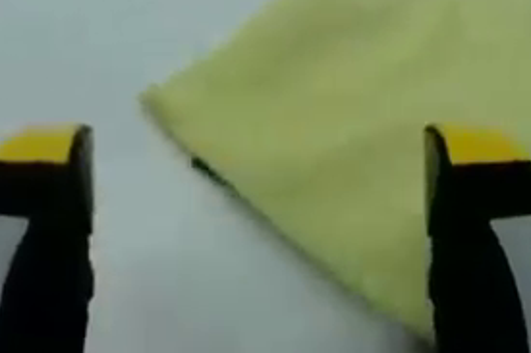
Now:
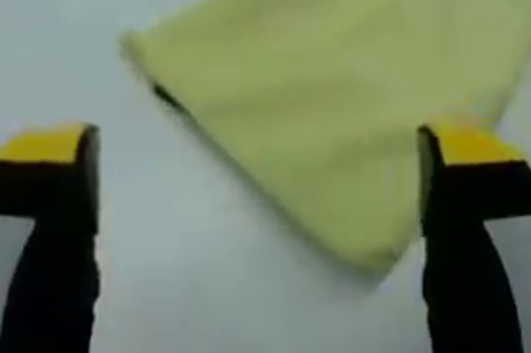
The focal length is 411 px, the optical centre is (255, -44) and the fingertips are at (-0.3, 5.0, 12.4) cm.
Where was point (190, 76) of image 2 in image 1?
[228, 138]
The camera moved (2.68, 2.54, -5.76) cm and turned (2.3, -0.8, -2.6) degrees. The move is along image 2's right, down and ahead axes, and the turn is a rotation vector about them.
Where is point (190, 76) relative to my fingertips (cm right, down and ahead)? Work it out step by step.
Same point in image 1: (228, 138)
Lens distortion: too large to triangulate
Estimated depth ≈ 24.3 cm
Right of the camera ≈ -4.0 cm
Down from the camera ≈ 7.3 cm
Offset = (right, down, depth) − fingertips = (-4.0, 7.3, 24.3) − (-0.3, 5.0, 12.4) = (-3.7, 2.3, 11.9) cm
If I closed now, would that point be between the fingertips? no
